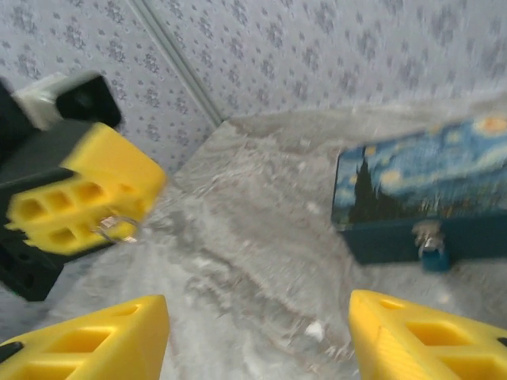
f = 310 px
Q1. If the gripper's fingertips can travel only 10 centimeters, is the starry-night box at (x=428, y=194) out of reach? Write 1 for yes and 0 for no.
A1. 1

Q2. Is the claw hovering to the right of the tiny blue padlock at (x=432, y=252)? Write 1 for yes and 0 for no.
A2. 0

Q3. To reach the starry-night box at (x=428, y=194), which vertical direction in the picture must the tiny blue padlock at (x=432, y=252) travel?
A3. up

